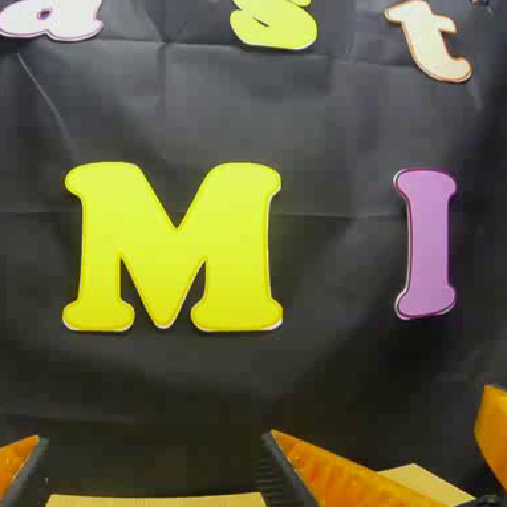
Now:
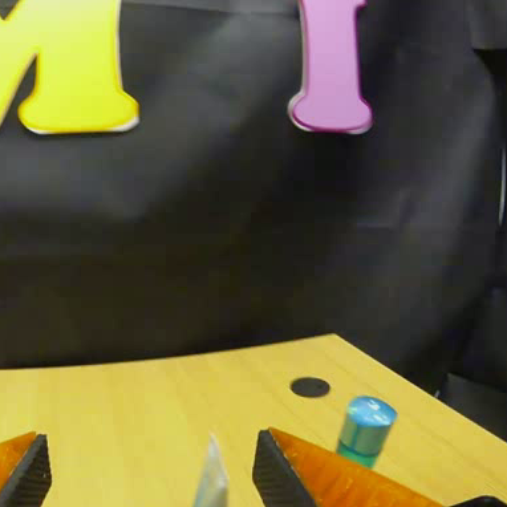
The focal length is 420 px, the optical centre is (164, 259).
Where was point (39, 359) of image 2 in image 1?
[187, 491]
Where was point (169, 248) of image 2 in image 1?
[296, 412]
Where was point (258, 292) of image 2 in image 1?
[354, 438]
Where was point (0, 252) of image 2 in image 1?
[172, 417]
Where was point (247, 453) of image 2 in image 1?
out of view
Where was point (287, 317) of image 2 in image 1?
[372, 454]
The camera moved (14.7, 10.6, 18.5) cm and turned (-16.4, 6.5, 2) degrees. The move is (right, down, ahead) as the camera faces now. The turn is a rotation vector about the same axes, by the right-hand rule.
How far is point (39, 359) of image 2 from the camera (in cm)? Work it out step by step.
In image 1: (187, 491)
Lens distortion: too large to triangulate
Estimated depth ≈ 54.1 cm
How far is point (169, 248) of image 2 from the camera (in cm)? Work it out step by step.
In image 1: (296, 412)
Lens distortion: too large to triangulate
Estimated depth ≈ 53.7 cm
